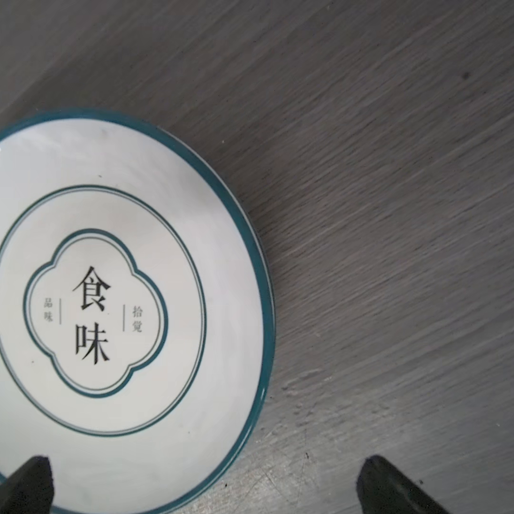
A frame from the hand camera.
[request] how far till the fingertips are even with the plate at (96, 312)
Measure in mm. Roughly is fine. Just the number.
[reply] 96
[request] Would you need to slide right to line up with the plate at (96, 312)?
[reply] No.
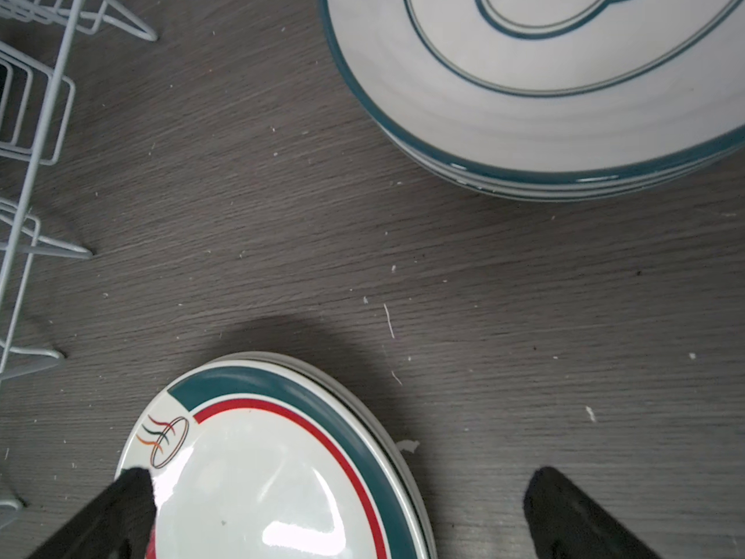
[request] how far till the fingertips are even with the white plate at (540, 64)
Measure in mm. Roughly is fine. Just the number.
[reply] 105
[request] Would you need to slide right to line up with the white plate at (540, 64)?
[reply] Yes.
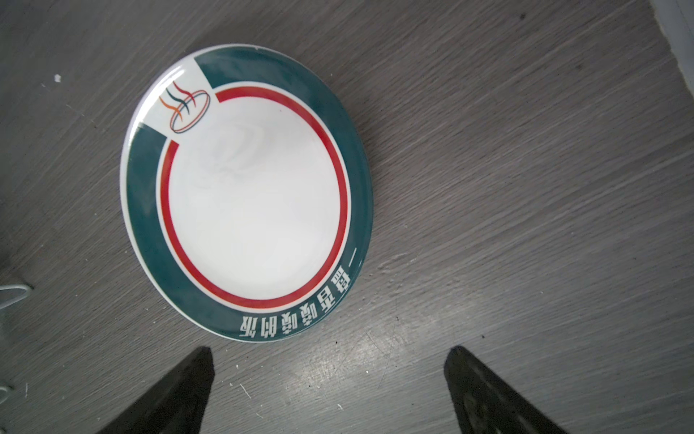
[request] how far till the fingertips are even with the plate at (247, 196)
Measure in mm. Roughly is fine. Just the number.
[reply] 111
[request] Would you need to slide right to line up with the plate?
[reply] No.
